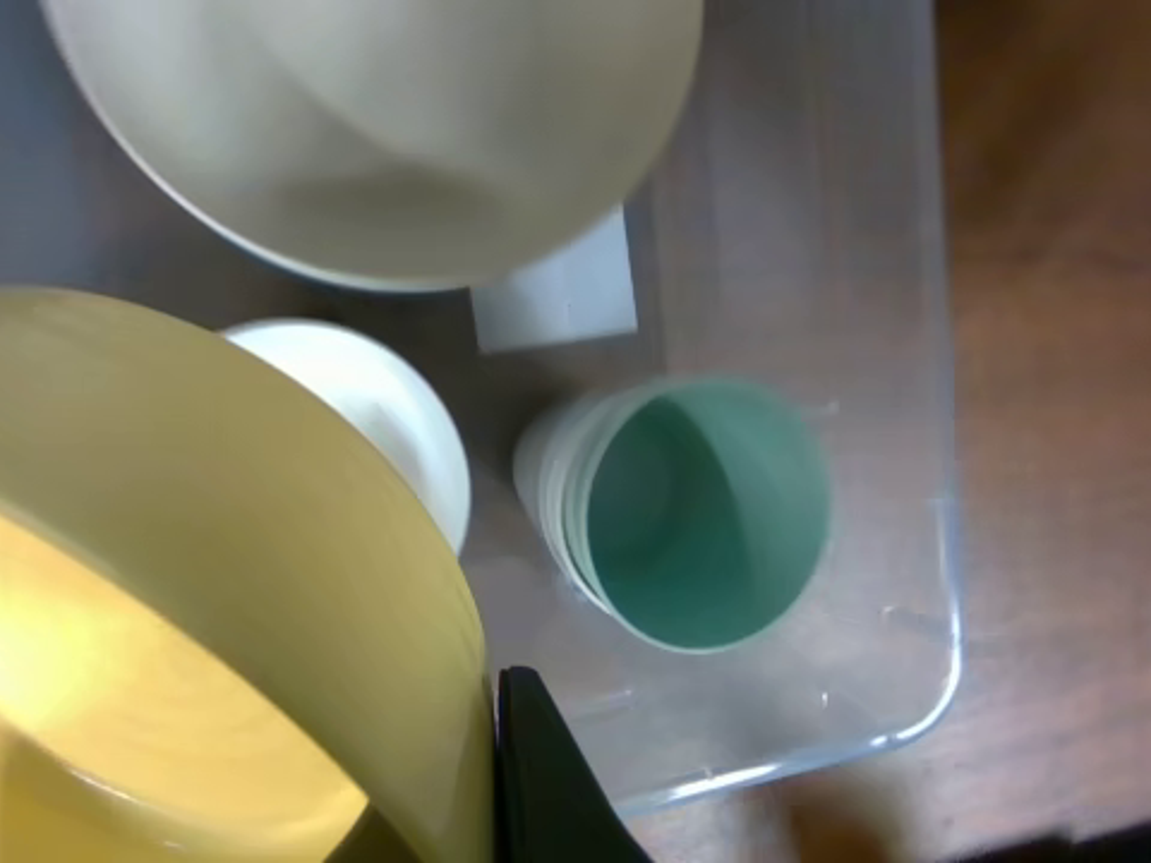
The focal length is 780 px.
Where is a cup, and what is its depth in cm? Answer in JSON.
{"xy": [672, 478], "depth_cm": 31.8}
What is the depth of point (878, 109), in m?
0.366
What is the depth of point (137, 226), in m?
0.302
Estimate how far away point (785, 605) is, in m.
0.228
